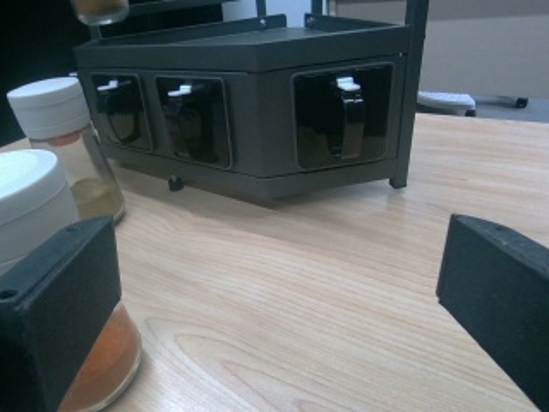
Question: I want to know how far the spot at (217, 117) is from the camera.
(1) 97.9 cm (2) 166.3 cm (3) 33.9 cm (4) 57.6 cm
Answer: (3) 33.9 cm

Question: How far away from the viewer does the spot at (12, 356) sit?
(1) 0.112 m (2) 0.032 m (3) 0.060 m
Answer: (3) 0.060 m

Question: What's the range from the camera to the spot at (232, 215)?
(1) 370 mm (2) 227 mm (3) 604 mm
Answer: (1) 370 mm

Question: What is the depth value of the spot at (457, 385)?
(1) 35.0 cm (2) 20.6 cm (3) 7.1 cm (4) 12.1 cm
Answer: (2) 20.6 cm

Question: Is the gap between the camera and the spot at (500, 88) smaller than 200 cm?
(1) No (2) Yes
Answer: (2) Yes

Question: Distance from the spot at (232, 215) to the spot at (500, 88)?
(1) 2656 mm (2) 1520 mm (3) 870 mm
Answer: (2) 1520 mm

